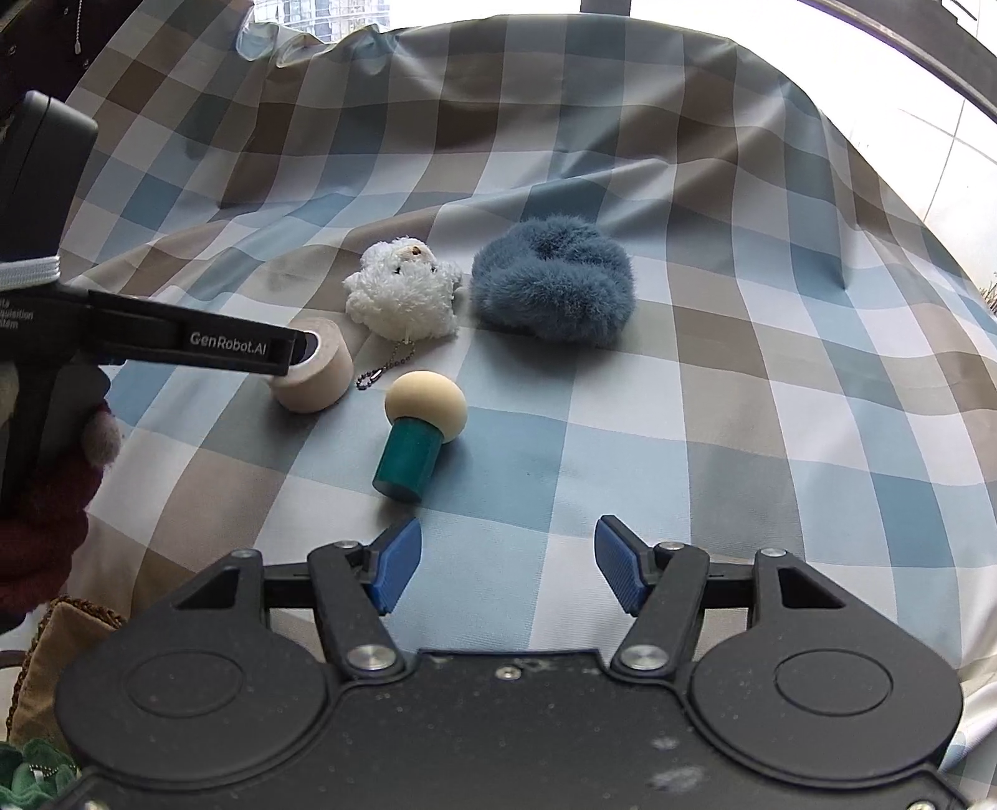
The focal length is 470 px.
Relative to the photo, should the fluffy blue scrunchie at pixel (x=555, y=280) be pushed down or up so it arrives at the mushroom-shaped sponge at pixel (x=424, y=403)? down
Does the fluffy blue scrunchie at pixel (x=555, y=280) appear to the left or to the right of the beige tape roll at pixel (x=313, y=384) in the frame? right
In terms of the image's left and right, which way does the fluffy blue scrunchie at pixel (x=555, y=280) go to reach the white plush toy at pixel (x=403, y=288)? left
